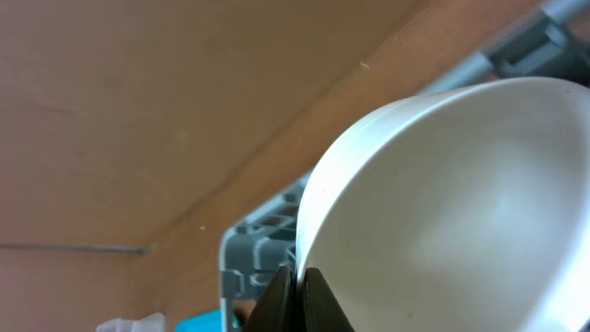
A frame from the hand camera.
Depth order question: does point (162,112) come after point (121,216) going away from the camera? Return a boolean.
false
Give me the direct distance from point (537,112) to point (511,256). Report lengths in cm. Round it.
6
How far does point (537,112) lie from the point of view of this shot? Report lengths in cm. Round it.
11
How far does point (511,256) lie from the point of view of this shot? Report lengths in cm. Round it.
13
What distance separates point (121,216) from point (199,24)? Report lengths in cm. Round it.
61
Which is closest to the camera between point (465,208) and point (37,250)?
point (465,208)
